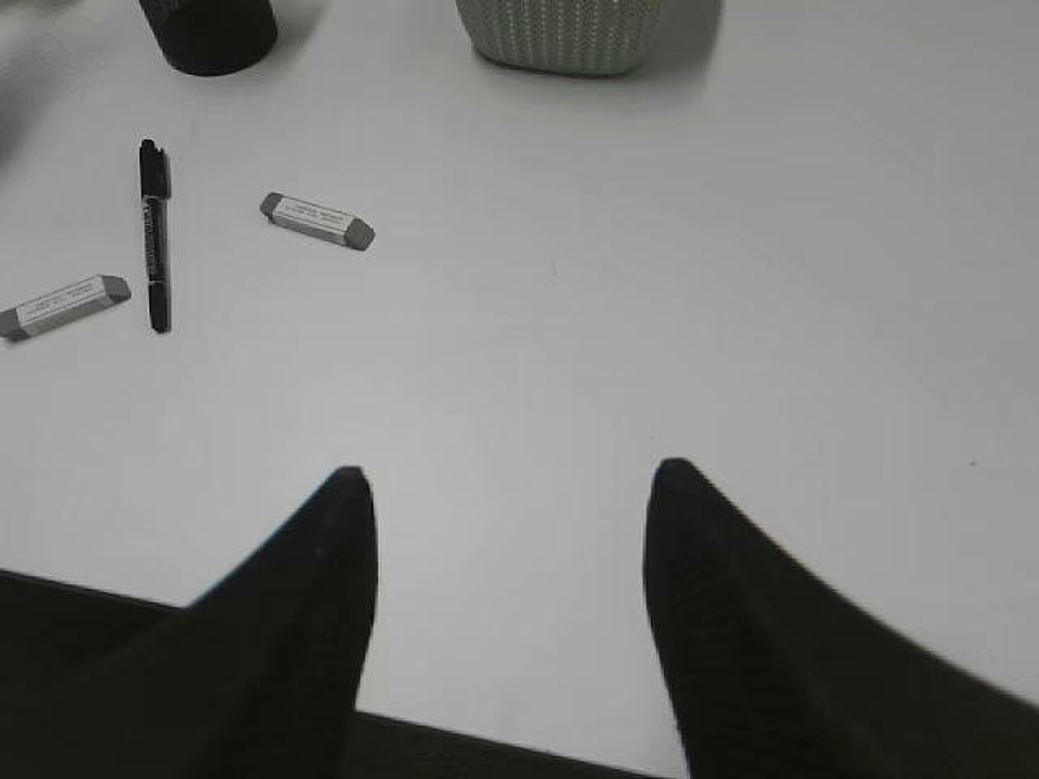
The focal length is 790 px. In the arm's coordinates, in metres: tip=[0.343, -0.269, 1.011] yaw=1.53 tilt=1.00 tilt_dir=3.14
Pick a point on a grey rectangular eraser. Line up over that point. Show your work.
Grey rectangular eraser: at (322, 223)
Spot straight below the gripper: (542, 740)
Error right in the image ≈ -0.114 m
Error up in the image ≈ 0.265 m
Image right, in the arm's axes = (cos(yaw), sin(yaw)) = (cos(1.53), sin(1.53)) = (0.041, 0.999)
Image up, in the arm's axes = (-sin(yaw), cos(yaw)) = (-0.999, 0.041)
Move = error right · image right + error up · image up = -0.114 · (0.041, 0.999) + 0.265 · (-0.999, 0.041) = (-0.269, -0.103) m
New position = tip + move = (0.343, -0.269) + (-0.269, -0.103) = (0.074, -0.372) m
Distance to move = √((-0.269)² + (-0.103)²) = 0.288 m
Lined up already (within 0.02 m)? 0.288 ≥ 0.02, so no
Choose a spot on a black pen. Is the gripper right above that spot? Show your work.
Black pen: at (153, 158)
Spot straight below the gripper: (542, 740)
Error right in the image ≈ -0.218 m
Error up in the image ≈ 0.317 m
Image right, in the arm's axes = (cos(yaw), sin(yaw)) = (cos(1.53), sin(1.53)) = (0.041, 0.999)
Image up, in the arm's axes = (-sin(yaw), cos(yaw)) = (-0.999, 0.041)
Move = error right · image right + error up · image up = -0.218 · (0.041, 0.999) + 0.317 · (-0.999, 0.041) = (-0.326, -0.205) m
New position = tip + move = (0.343, -0.269) + (-0.326, -0.205) = (0.017, -0.474) m
Distance to move = √((-0.326)² + (-0.205)²) = 0.385 m
Lined up (within 0.02 m)? 0.385 ≥ 0.02, so no
